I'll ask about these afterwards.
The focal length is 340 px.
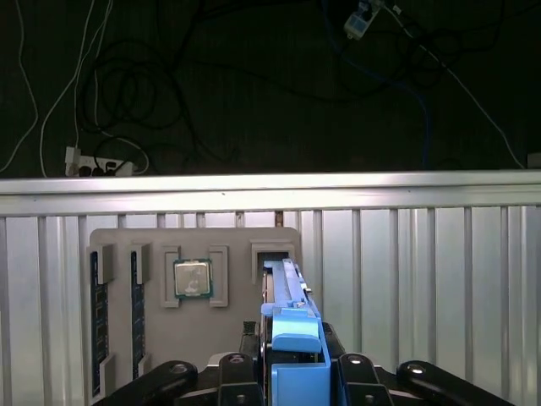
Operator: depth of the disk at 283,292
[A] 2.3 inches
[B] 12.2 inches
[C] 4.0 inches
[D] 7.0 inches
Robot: [D]
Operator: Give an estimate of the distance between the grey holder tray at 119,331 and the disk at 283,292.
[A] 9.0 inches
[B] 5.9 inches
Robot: [A]
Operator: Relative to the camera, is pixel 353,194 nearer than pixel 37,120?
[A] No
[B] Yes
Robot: [B]
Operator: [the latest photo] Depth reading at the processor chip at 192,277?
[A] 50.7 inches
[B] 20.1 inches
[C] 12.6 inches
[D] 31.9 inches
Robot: [C]
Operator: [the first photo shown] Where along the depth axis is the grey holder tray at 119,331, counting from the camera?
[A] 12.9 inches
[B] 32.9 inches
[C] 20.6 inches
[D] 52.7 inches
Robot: [A]
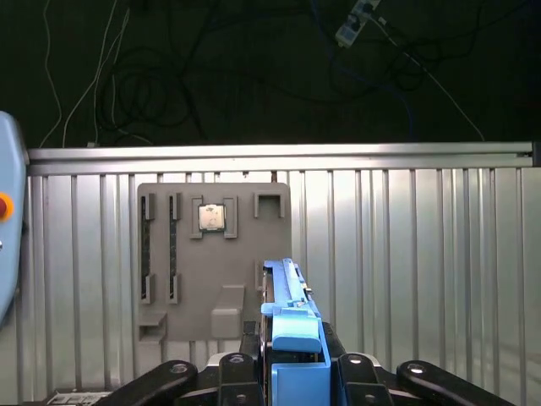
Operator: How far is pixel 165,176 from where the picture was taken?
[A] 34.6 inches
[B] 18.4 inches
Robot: [B]
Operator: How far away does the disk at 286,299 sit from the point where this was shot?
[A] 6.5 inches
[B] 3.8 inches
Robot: [A]
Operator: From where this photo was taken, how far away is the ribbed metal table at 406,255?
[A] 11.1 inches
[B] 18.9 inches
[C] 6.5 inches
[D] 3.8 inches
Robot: [B]
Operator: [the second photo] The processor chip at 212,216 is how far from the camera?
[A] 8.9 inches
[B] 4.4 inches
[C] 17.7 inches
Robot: [C]
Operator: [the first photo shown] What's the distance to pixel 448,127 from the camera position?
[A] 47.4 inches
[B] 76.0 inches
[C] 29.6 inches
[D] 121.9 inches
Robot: [A]
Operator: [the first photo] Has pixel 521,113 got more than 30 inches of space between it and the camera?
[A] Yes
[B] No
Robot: [A]
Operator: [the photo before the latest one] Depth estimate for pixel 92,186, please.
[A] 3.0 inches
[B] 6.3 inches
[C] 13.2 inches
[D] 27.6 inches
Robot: [C]
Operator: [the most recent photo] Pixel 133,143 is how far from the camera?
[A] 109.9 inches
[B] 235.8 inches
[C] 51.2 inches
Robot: [C]
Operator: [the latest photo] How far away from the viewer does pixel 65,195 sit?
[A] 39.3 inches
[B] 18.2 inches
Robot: [B]
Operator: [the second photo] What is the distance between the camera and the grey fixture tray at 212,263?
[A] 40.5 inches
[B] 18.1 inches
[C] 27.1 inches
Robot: [B]
